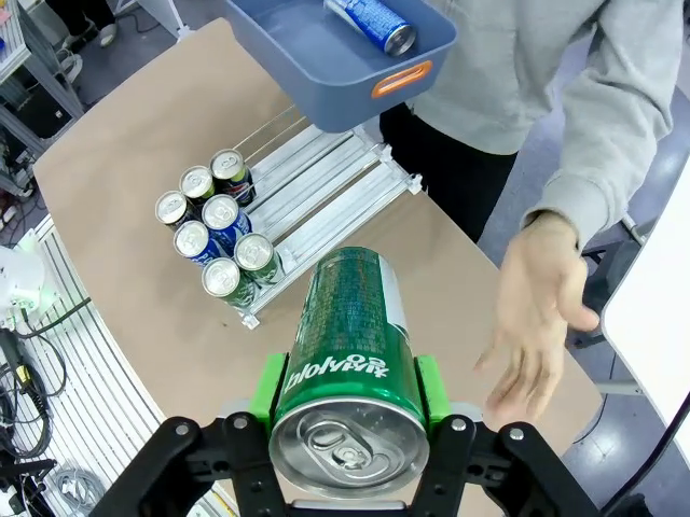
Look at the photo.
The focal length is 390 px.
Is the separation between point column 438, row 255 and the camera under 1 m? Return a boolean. true
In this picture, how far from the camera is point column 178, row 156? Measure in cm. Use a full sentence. In this image, the depth of point column 178, row 156 is roughly 69 cm.
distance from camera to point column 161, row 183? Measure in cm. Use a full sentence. The z-distance from the camera to point column 161, row 183 is 68 cm.
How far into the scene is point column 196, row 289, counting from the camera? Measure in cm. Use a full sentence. From the viewpoint of this photo, point column 196, row 289 is 63 cm away.
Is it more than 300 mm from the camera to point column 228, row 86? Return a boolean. true
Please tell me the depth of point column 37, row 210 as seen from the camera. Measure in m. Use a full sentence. The estimated depth of point column 37, row 210 from the camera is 1.57 m.
